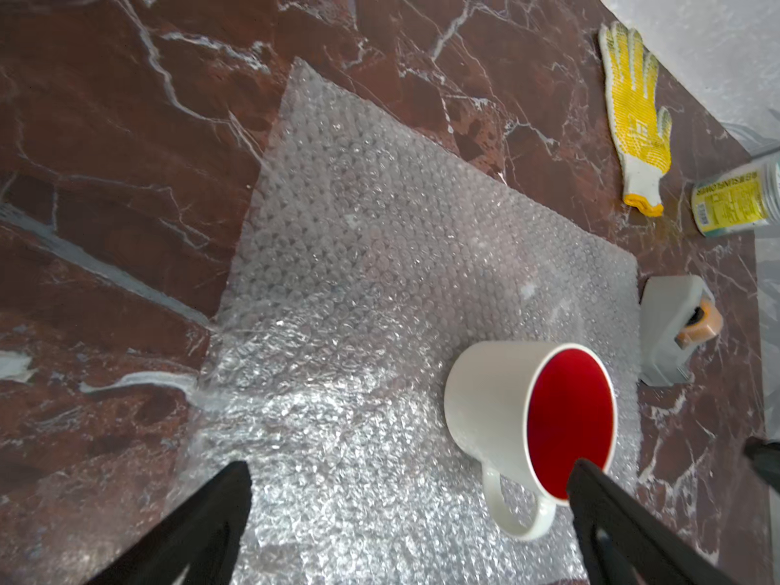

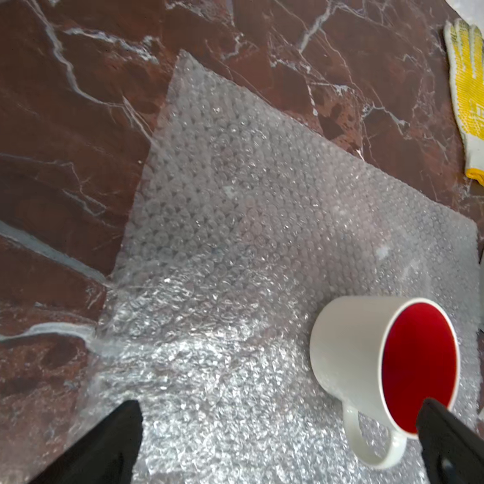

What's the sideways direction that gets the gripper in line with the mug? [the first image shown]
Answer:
Right
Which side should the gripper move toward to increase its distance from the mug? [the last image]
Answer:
Left
